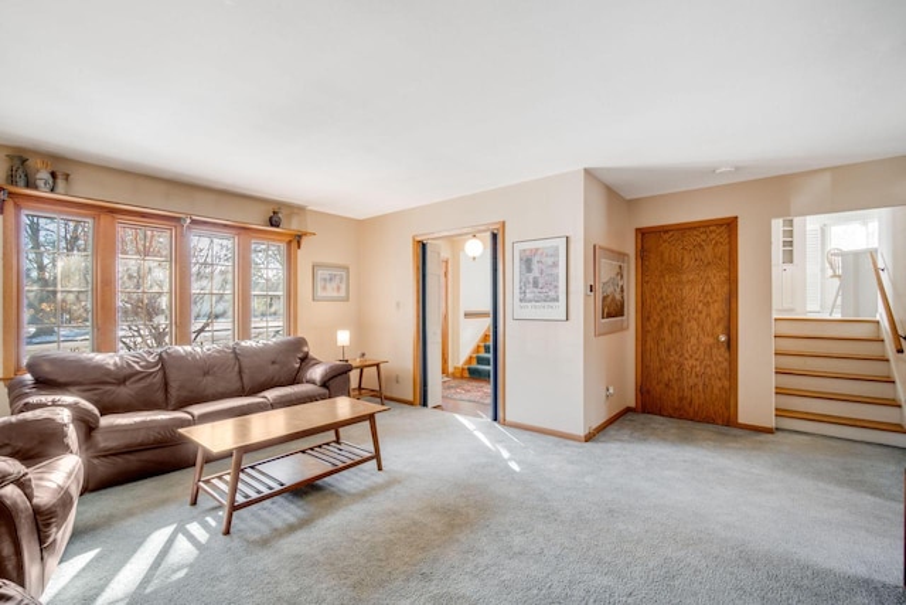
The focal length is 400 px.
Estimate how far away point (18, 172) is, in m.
3.098
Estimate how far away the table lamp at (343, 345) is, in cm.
503.1
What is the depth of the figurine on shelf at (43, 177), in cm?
318.0
